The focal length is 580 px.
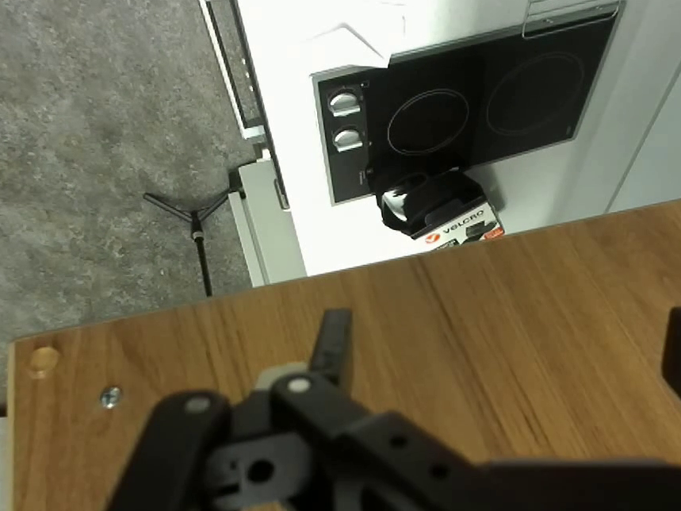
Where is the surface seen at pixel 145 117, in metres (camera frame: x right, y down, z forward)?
(-0.579, -0.412, 1.799)

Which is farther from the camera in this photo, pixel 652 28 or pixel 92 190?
pixel 92 190

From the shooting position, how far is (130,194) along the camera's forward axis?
1.991 meters

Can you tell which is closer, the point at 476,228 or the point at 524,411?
the point at 524,411

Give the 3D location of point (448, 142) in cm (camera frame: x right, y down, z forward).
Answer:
(18.4, -19.2, 97.6)

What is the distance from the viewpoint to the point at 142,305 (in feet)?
7.925

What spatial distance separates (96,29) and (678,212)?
1608 millimetres

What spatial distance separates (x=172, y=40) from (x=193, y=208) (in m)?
0.634

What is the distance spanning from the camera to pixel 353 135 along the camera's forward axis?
2.981ft

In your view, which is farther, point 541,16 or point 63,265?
point 63,265

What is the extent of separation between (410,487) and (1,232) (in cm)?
217.4

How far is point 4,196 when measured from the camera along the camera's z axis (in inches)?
73.42

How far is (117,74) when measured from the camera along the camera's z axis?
1.678m

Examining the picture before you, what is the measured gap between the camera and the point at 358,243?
114.7 cm

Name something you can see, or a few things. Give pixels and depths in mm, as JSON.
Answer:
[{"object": "cooktop", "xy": [468, 105], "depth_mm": 926}]

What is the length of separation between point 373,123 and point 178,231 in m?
1.420

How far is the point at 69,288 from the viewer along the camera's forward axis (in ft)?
7.324

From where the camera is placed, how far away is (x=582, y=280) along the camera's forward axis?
28.9 centimetres
